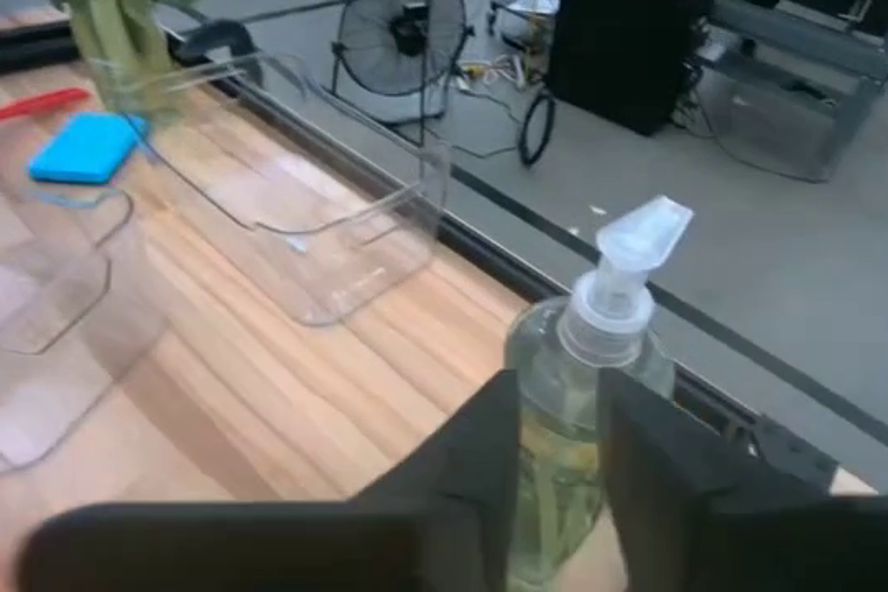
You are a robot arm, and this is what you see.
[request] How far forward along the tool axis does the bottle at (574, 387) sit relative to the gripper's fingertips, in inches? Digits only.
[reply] 2.5
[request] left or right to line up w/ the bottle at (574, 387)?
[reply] right
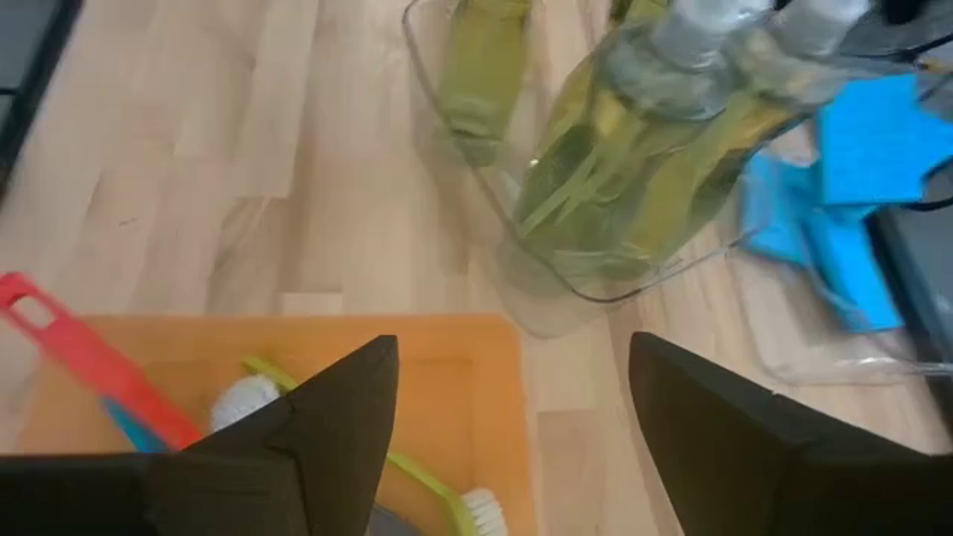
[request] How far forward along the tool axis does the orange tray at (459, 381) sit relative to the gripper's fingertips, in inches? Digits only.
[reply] 7.7
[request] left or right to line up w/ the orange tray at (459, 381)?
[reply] left
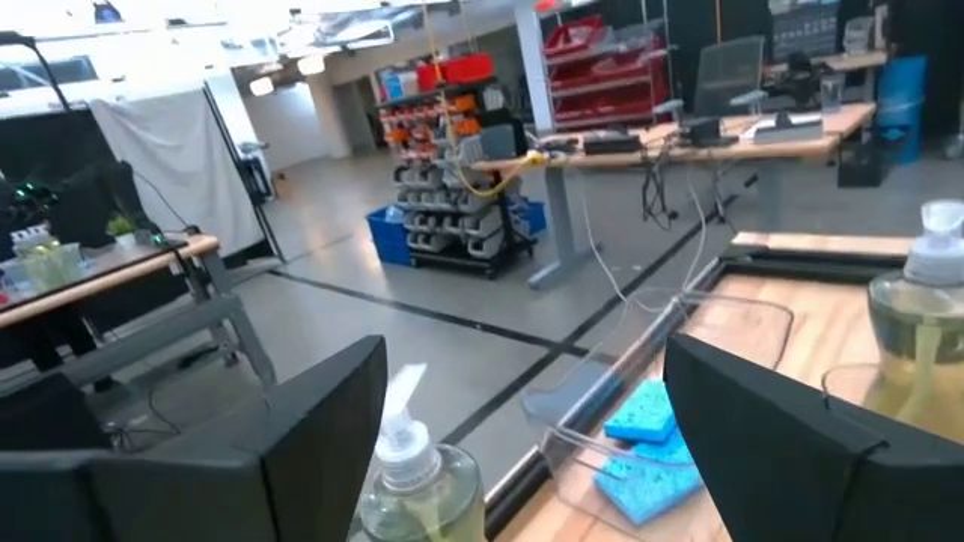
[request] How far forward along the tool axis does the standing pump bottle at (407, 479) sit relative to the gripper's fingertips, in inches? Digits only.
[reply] 3.2
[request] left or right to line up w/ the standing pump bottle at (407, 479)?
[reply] left
